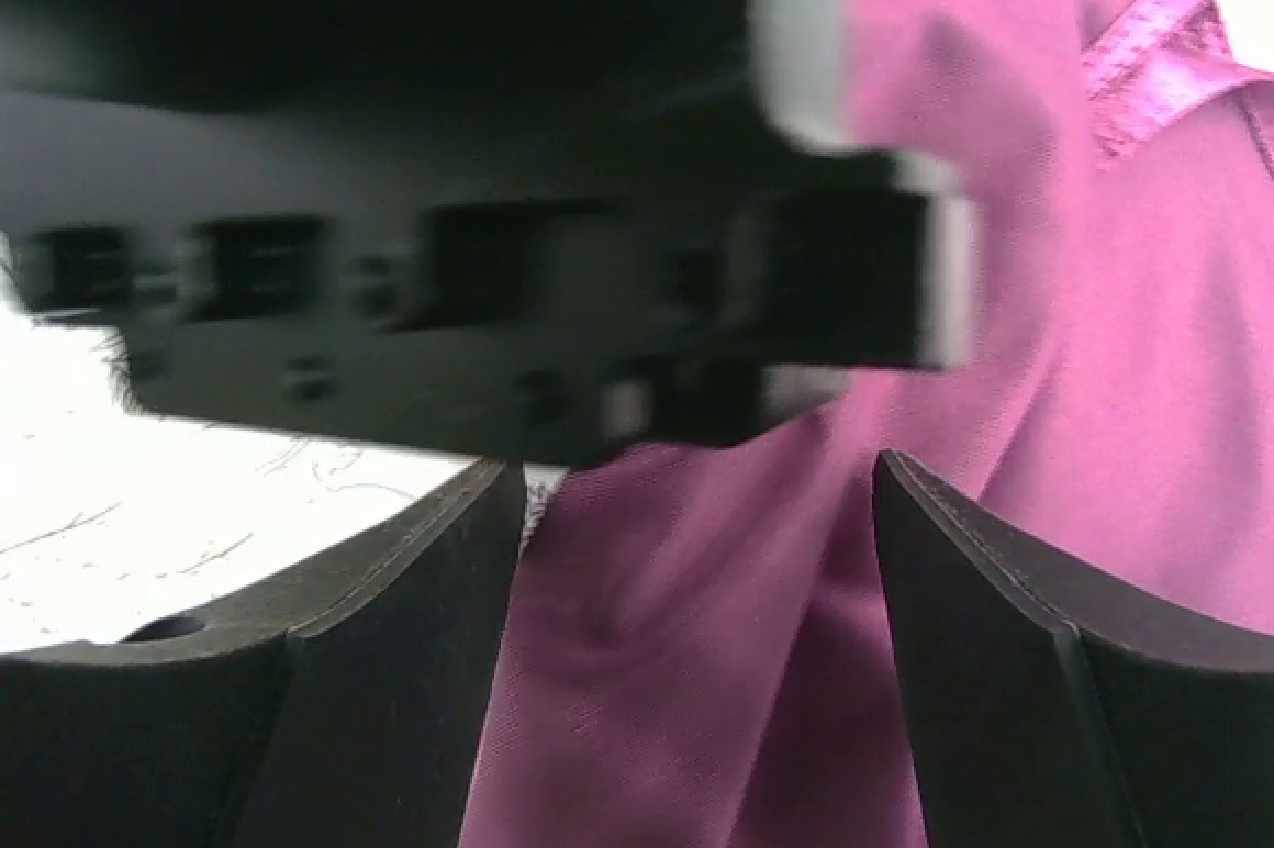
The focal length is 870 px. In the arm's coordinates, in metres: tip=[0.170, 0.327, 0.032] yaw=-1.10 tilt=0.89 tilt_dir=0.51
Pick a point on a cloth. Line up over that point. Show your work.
Cloth: pixel (1178, 403)
Where the gripper would land: (700, 464)
Error right in the image ≈ 0.091 m
Error up in the image ≈ 0.012 m
Image right, in the arm's axes = (cos(yaw), sin(yaw)) = (cos(-1.10), sin(-1.10)) = (0.454, -0.891)
Image up, in the arm's axes = (-sin(yaw), cos(yaw)) = (0.891, 0.454)
Move = error right × image right + error up × image up = 0.091 × (0.454, -0.891) + 0.012 × (0.891, 0.454) = (0.052, -0.076) m
Goal = tip + move = (0.170, 0.327) + (0.052, -0.076) = (0.222, 0.251) m
Distance to move = √(0.052² + (-0.076)²) = 0.092 m
Lined up already (within 0.02 m)? 0.092 ≥ 0.02, so no
